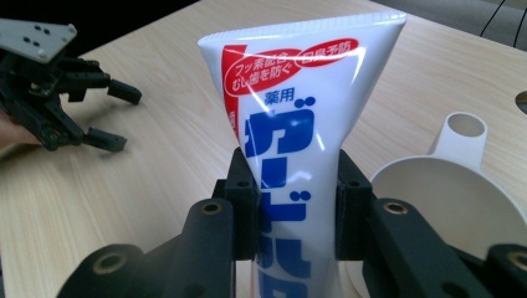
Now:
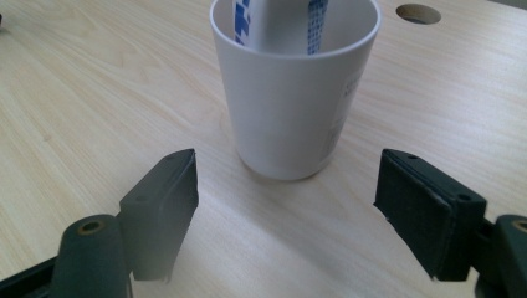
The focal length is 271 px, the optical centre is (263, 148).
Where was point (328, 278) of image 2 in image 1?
out of view
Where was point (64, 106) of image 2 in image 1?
[192, 193]
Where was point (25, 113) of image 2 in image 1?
[163, 197]
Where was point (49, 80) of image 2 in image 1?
[178, 162]
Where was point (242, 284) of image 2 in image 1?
out of view
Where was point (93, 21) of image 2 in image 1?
[208, 97]
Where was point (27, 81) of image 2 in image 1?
[162, 161]
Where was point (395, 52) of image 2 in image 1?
[514, 162]
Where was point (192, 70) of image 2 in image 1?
hidden
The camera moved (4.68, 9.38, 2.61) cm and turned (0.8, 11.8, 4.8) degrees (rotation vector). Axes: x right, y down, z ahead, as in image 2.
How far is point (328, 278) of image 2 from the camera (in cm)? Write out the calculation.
Same point in image 1: out of view, so can't triangulate
Depth ≈ 14.5 cm
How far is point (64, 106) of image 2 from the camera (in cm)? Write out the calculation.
Same point in image 1: (192, 193)
Lens distortion: small
Corrected for the turn = (192, 193) rotated by (-0.8, -11.8, -4.8) degrees = (132, 209)
Disparity in y = 209 - 106 = 103 px
Pixels from centre = 209 - 148 = 61 px
Depth = (focal length × move down - pixels from centre × move ahead) / disparity = (271 × 9.38 - 61 × 2.61) / 103 = (2541.98 - 159.21) / 103 = 2382.77 / 103 = 23.1 cm
